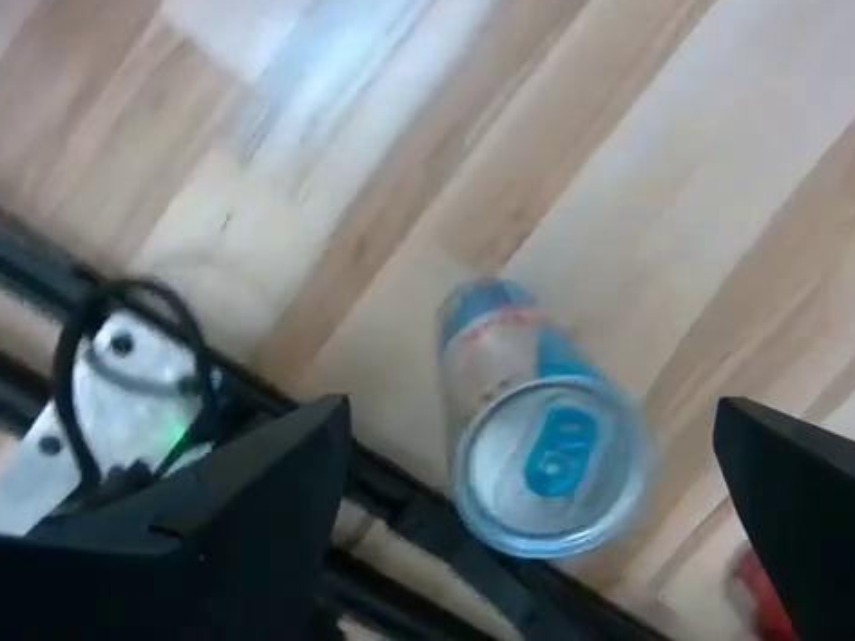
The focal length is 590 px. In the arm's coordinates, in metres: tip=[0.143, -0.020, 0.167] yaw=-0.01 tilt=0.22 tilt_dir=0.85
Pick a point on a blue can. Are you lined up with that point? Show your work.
Blue can: pixel (538, 433)
Going straight down, the gripper lands at: (474, 334)
Error right in the picture ≈ 0.010 m
Error up in the picture ≈ -0.017 m
Picture right, in the arm's axes = (cos(yaw), sin(yaw)) = (cos(-0.01), sin(-0.01)) = (1.000, -0.010)
Picture up, in the arm's axes = (-sin(yaw), cos(yaw)) = (0.010, 1.000)
Move = error right × picture right + error up × picture up = 0.010 × (1.000, -0.010) + (-0.017) × (0.010, 1.000) = (0.010, -0.017) m
Target = tip + move = (0.143, -0.020) + (0.010, -0.017) = (0.153, -0.037) m
Distance to move = √(0.010² + (-0.017)²) = 0.01972 m
Lined up (within 0.02 m)? 0.01972 < 0.02, so yes
